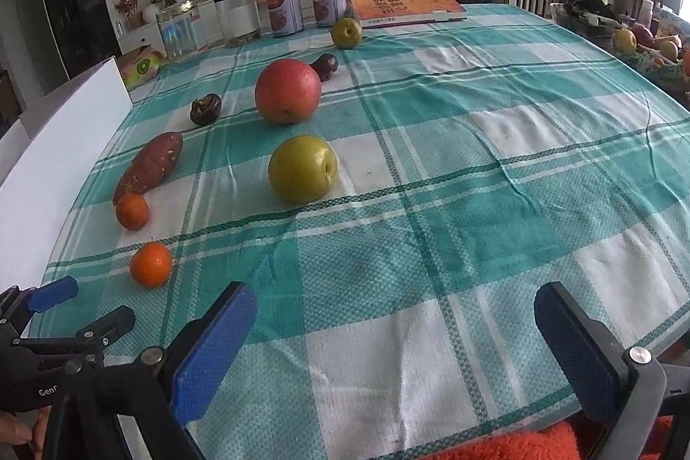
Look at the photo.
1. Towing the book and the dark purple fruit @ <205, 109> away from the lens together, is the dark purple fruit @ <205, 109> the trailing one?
Yes.
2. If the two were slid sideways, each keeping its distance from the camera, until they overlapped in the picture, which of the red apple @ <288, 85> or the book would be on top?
The red apple.
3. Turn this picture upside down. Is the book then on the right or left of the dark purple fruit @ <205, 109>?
Left.
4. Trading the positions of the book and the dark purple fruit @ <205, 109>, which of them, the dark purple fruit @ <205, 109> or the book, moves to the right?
The dark purple fruit.
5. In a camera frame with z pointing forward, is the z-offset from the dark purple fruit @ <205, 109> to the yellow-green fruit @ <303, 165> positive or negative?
Negative.
